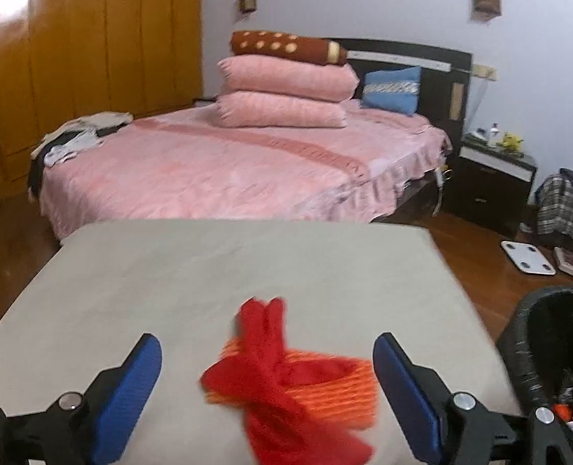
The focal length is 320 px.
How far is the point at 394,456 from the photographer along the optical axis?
177 millimetres

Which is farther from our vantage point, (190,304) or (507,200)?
(507,200)

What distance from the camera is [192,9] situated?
2.818 meters

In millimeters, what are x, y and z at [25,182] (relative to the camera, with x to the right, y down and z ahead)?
(-2371, -523, 2129)

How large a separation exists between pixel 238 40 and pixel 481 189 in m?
1.514

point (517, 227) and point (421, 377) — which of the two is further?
point (517, 227)

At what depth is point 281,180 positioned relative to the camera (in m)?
0.808

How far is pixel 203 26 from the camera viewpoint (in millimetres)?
3005

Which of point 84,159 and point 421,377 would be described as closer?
point 421,377

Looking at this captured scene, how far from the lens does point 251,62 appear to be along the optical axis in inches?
49.13

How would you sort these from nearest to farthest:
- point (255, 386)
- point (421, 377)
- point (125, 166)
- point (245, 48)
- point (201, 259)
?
point (421, 377), point (255, 386), point (201, 259), point (125, 166), point (245, 48)

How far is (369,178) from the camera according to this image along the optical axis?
3.315ft

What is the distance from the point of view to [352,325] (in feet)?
0.986

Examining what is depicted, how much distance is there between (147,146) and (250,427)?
1172 millimetres

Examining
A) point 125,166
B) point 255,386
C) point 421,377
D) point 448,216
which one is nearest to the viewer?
point 421,377

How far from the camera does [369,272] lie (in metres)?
0.383

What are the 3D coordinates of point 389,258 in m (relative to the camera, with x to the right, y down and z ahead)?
(0.140, 0.034, 0.410)

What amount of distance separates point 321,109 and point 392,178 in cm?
47.7

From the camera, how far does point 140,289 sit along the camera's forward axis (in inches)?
13.19

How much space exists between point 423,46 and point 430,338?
2187 millimetres

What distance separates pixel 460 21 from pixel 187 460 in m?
2.445

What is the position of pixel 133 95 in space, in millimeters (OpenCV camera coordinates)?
(-1542, -1450, 2757)

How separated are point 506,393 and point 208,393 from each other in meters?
0.273
